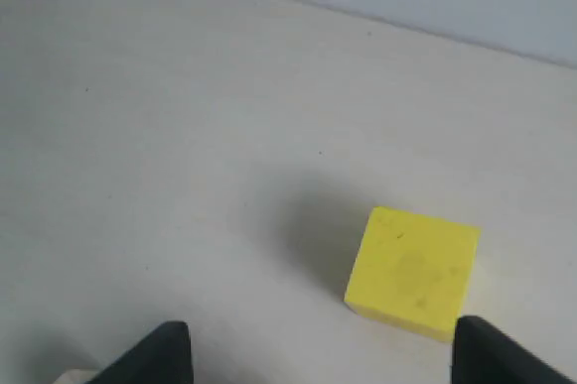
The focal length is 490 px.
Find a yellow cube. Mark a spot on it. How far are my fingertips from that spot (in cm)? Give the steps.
Where the fingertips would meet: at (322, 356), depth ~ 12.0 cm
Yellow cube: at (413, 262), depth ~ 26.9 cm
Ahead = object depth - fingertip depth = 26.9 - 12.0 = 14.9 cm
Right of the fingertips ~ 5.2 cm
Down from the fingertips ~ -1.0 cm
Distance = sqrt(ahead**2 + right**2 + down**2) = sqrt(14.9**2 + 5.2**2 + (-1.0)**2) = 15.8 cm
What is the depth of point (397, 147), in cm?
36.8
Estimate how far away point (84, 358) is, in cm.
37.0
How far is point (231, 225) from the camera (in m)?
0.378
